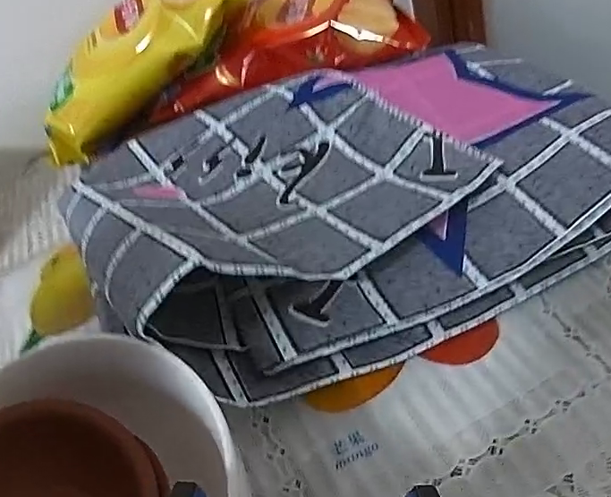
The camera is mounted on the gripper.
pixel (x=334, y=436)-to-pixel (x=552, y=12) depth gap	22.9 cm
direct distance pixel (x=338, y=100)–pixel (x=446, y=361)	14.8 cm
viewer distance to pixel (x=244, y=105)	29.1 cm
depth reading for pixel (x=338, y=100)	27.9 cm
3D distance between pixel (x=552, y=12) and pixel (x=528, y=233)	31.5 cm
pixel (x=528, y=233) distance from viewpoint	20.8 cm
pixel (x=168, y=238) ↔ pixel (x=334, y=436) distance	8.9 cm
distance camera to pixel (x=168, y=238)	17.8 cm
